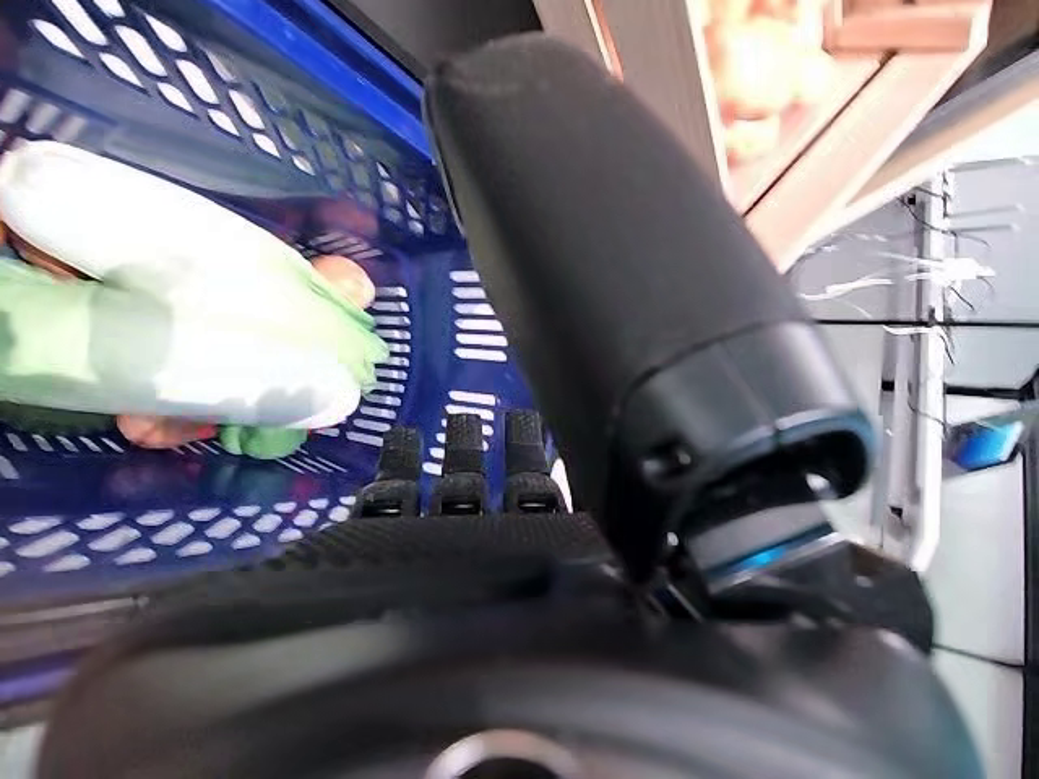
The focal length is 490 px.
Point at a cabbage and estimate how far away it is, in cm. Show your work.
Position in the image: (181, 317)
Edge pixels: (162, 414), (185, 303)
Size in the image = sqrt((185 - 162)^2 + (414 - 303)^2) = 113 px
True size: about 8.3 cm
Depth = focal length * true size / size in the image = 490 * 8.3 / 113 = 36.0 cm
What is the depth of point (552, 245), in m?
0.060
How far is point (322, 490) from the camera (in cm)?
40.0
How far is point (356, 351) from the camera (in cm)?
45.4
